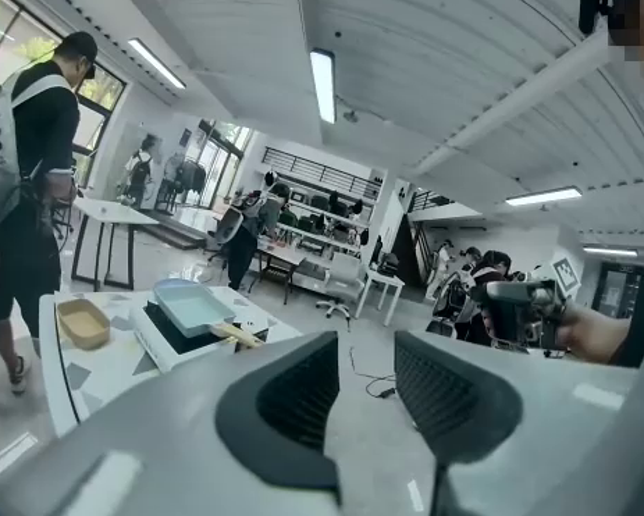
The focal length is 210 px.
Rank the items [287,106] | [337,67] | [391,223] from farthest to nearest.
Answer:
1. [391,223]
2. [287,106]
3. [337,67]

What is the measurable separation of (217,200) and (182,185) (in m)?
1.27

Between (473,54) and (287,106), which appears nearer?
(473,54)

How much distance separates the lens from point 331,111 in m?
2.10

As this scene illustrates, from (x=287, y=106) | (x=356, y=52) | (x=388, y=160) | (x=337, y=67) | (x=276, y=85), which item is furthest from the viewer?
(x=388, y=160)

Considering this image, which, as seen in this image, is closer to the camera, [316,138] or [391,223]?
[316,138]

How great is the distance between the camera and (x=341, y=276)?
10.369ft

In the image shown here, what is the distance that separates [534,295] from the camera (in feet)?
0.69

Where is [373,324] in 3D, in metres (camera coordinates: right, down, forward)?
(0.762, 1.042, 3.135)

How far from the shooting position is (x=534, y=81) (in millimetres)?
738

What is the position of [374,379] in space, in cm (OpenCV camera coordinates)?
(47.1, 119.2, 189.4)

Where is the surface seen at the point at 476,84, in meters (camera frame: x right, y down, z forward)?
(1.312, -1.539, 1.162)

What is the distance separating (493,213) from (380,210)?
2508mm

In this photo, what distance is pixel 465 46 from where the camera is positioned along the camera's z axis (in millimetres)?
875

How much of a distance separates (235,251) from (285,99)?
91.45 inches

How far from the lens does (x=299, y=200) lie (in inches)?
136.92

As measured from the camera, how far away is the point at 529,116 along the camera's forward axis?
3.672 feet

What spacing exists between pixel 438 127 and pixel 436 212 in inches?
110.64

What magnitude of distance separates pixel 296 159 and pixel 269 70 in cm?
334.0

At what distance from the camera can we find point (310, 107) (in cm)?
271.1

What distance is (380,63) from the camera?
4.776 feet

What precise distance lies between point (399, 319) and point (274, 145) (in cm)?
539.1

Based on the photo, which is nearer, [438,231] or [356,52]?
[356,52]
